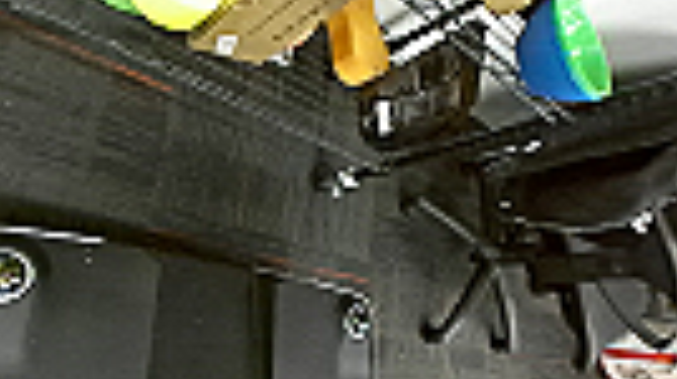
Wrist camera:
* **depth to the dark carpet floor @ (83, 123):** 31.8 in
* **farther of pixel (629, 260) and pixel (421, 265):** pixel (421, 265)
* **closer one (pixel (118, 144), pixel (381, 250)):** pixel (118, 144)
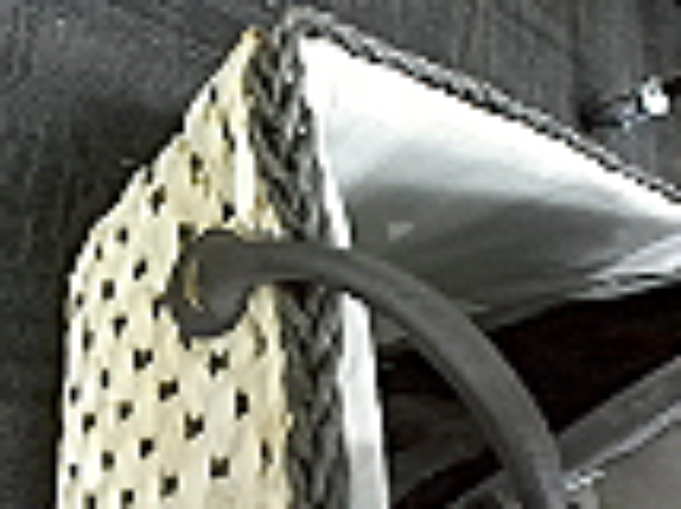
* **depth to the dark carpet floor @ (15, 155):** 13.5 in
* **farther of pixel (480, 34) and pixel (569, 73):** pixel (569, 73)
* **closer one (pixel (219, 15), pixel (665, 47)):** pixel (219, 15)
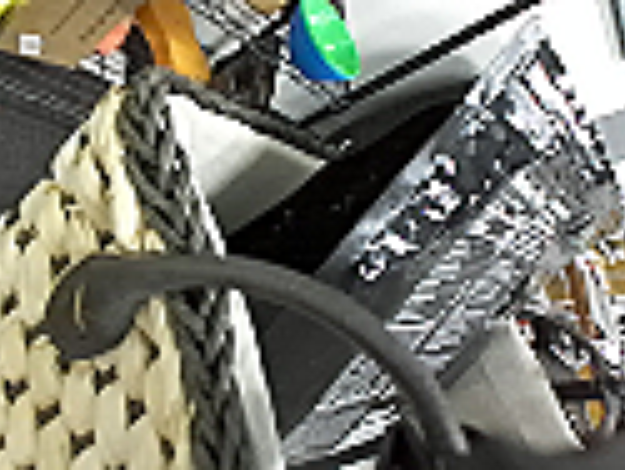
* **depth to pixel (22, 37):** 31.7 in
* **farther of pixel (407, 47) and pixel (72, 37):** pixel (407, 47)
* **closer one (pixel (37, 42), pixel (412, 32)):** pixel (37, 42)
